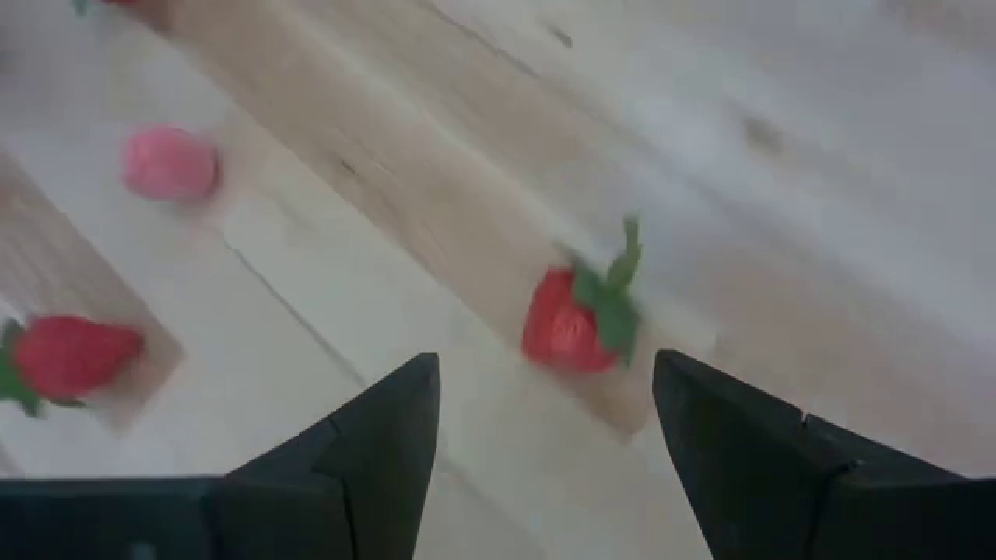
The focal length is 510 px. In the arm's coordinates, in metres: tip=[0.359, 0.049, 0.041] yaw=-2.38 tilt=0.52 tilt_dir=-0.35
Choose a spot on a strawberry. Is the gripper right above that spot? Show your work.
Strawberry: at (576, 318)
Where the gripper would land: (568, 361)
Offset right in the picture ≈ 0.003 m
Offset up in the picture ≈ 0.013 m
Picture right, in the arm's axes = (cos(yaw), sin(yaw)) = (cos(-2.38), sin(-2.38)) = (-0.724, -0.690)
Picture up, in the arm's axes = (-sin(yaw), cos(yaw)) = (0.690, -0.724)
Move = offset right × picture right + offset up × picture up = 0.003 × (-0.724, -0.690) + 0.013 × (0.690, -0.724) = (0.007, -0.011) m
New position = tip + move = (0.359, 0.049) + (0.007, -0.011) = (0.366, 0.038) m
Distance to move = √(0.007² + (-0.011)²) = 0.013 m
Lined up (within 0.02 m)? 0.013 < 0.02, so yes
